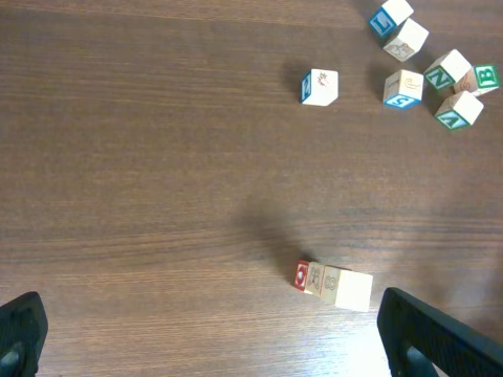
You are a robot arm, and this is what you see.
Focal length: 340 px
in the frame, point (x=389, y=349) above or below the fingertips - below
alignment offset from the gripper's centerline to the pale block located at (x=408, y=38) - 8.9 inches to the right, then 2.3 inches up
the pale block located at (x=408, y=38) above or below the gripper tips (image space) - above
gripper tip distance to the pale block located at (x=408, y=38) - 16.9 inches
